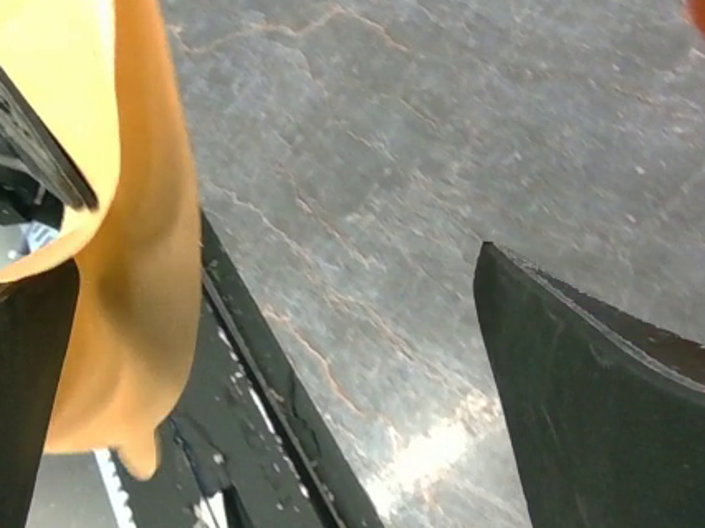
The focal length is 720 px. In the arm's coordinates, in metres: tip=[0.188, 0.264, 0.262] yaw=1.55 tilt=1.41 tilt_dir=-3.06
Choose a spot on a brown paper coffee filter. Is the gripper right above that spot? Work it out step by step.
Brown paper coffee filter: at (68, 27)
Where the gripper would land: (559, 424)
Offset right in the picture ≈ -0.004 m
Offset up in the picture ≈ 0.024 m
Picture right, in the arm's axes = (cos(yaw), sin(yaw)) = (cos(1.55), sin(1.55)) = (0.021, 1.000)
Picture up, in the arm's axes = (-sin(yaw), cos(yaw)) = (-1.000, 0.021)
Move = offset right · picture right + offset up · picture up = -0.004 · (0.021, 1.000) + 0.024 · (-1.000, 0.021) = (-0.024, -0.003) m
Goal = tip + move = (0.188, 0.264) + (-0.024, -0.003) = (0.164, 0.261) m
Length of the move = √((-0.024)² + (-0.003)²) = 0.024 m
Lined up (within 0.02 m)? 0.024 ≥ 0.02, so no
